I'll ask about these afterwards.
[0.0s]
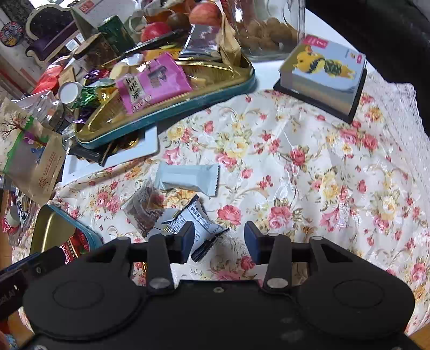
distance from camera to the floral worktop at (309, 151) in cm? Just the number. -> 22.7
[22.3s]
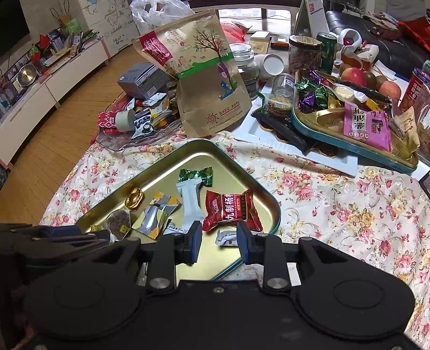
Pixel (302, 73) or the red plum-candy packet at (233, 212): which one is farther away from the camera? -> pixel (302, 73)
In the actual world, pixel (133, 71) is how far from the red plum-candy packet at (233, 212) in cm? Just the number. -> 39.8
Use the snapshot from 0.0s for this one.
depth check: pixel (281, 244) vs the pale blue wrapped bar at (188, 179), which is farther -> pale blue wrapped bar at (188, 179)
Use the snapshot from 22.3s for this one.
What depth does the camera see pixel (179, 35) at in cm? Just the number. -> 29.0
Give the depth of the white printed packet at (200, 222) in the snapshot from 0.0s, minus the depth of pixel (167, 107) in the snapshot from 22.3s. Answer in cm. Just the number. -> -18.7
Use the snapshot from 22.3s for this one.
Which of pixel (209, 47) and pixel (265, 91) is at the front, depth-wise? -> pixel (209, 47)
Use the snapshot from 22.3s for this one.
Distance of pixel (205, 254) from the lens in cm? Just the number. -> 26.0
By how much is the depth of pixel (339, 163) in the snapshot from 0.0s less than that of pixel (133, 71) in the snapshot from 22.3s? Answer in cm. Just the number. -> 19.1
